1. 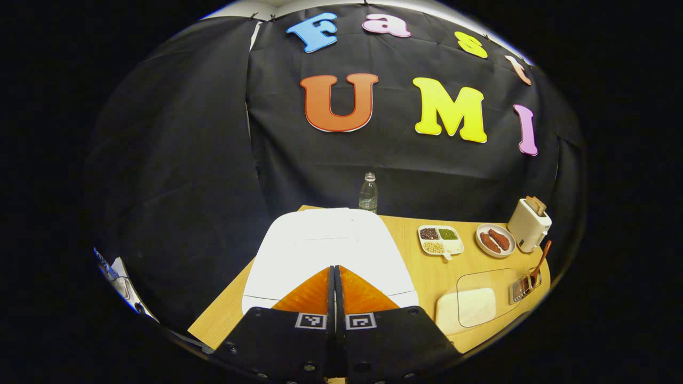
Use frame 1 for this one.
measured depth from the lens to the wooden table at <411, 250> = 47 cm
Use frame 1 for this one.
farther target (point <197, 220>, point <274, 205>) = point <274, 205>
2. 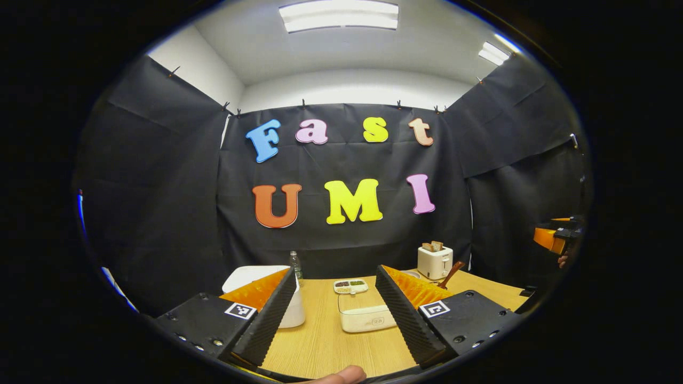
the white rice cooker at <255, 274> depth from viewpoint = 50 cm
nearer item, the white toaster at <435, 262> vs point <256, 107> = the white toaster at <435, 262>
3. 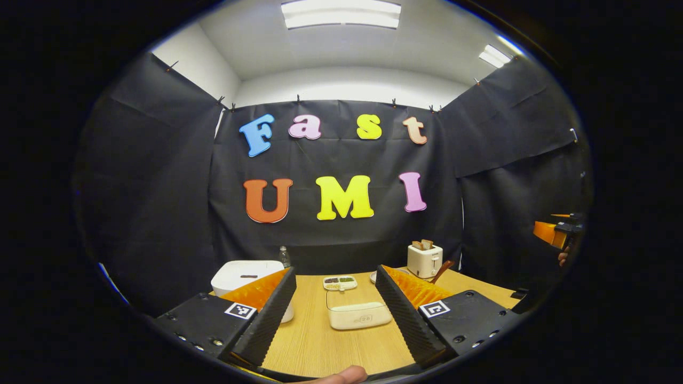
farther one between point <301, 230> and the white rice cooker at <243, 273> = point <301, 230>
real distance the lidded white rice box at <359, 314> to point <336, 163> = 97 cm
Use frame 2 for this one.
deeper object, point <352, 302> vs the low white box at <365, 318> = point <352, 302>
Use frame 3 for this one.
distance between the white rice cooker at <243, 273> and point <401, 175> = 109 cm
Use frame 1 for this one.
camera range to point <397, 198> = 73 cm
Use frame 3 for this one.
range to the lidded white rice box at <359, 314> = 42 cm
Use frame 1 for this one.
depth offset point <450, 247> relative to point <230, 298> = 16 cm
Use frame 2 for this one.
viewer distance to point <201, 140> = 75 cm
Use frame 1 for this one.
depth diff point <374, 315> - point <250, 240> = -70 cm
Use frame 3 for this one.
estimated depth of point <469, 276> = 89 cm
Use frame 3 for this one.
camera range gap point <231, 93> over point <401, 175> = 37 cm
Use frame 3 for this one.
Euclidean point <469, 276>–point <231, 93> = 333 cm
